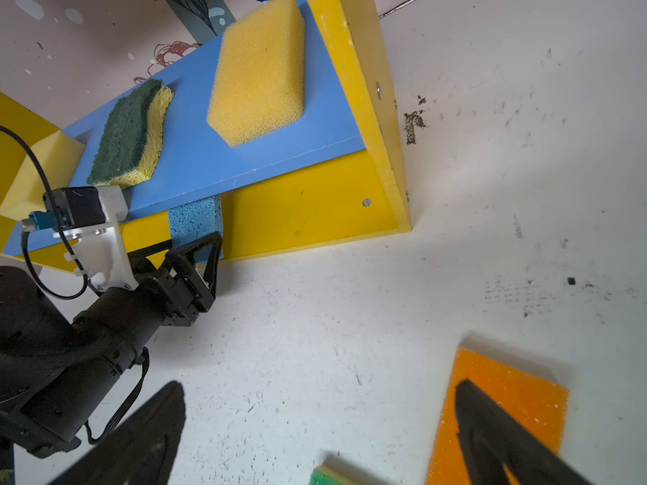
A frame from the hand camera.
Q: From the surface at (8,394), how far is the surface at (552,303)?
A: The direct distance between the surface at (8,394) and the surface at (552,303) works out to 0.381 meters.
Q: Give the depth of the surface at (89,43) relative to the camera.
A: Relative to the camera, the surface at (89,43) sits at a depth of 0.480 meters.
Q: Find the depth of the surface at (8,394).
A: Looking through the camera, the surface at (8,394) is about 0.165 meters away.
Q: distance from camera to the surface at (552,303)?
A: The estimated depth of the surface at (552,303) from the camera is 0.218 meters.
